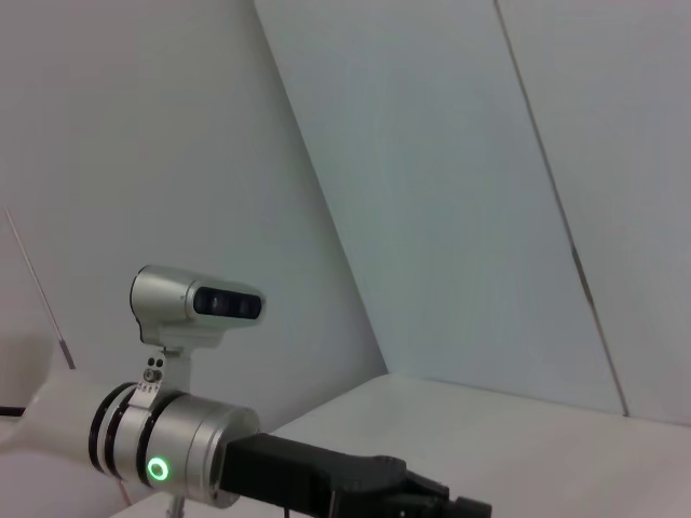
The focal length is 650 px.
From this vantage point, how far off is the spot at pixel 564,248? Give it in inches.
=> 22.5 in
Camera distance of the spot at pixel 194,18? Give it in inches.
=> 31.4 in
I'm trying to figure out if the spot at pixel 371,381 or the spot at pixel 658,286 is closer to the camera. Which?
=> the spot at pixel 658,286
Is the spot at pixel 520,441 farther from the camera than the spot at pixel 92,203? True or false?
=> false
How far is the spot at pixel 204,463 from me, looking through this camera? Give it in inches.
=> 14.3 in
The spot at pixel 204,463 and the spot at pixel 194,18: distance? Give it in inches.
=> 23.8 in
